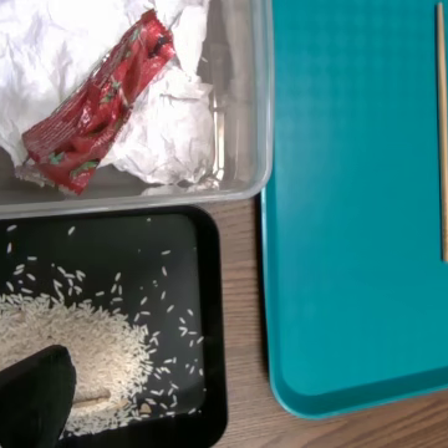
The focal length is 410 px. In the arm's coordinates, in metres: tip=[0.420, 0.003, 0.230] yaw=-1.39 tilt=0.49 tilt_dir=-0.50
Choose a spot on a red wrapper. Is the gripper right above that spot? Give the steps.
Red wrapper: pixel (70, 141)
Spot straight below the gripper: (172, 244)
Error right in the picture ≈ -0.064 m
Error up in the picture ≈ 0.071 m
Picture right, in the arm's axes = (cos(yaw), sin(yaw)) = (cos(-1.39), sin(-1.39)) = (0.180, -0.984)
Picture up, in the arm's axes = (-sin(yaw), cos(yaw)) = (0.984, 0.180)
Move = error right · picture right + error up · picture up = -0.064 · (0.180, -0.984) + 0.071 · (0.984, 0.180) = (0.058, 0.076) m
Goal = tip + move = (0.420, 0.003) + (0.058, 0.076) = (0.478, 0.079) m
Distance to move = √(0.058² + 0.076²) = 0.096 m
Lined up (within 0.02 m)? 0.096 ≥ 0.02, so no
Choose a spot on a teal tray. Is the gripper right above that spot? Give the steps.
Teal tray: pixel (382, 315)
Spot straight below the gripper: (172, 244)
Error right in the picture ≈ 0.196 m
Error up in the picture ≈ -0.073 m
Picture right, in the arm's axes = (cos(yaw), sin(yaw)) = (cos(-1.39), sin(-1.39)) = (0.180, -0.984)
Picture up, in the arm's axes = (-sin(yaw), cos(yaw)) = (0.984, 0.180)
Move = error right · picture right + error up · picture up = 0.196 · (0.180, -0.984) + (-0.073) · (0.984, 0.180) = (-0.037, -0.206) m
Goal = tip + move = (0.420, 0.003) + (-0.037, -0.206) = (0.383, -0.203) m
Distance to move = √((-0.037)² + (-0.206)²) = 0.209 m
Lined up (within 0.02 m)? 0.209 ≥ 0.02, so no
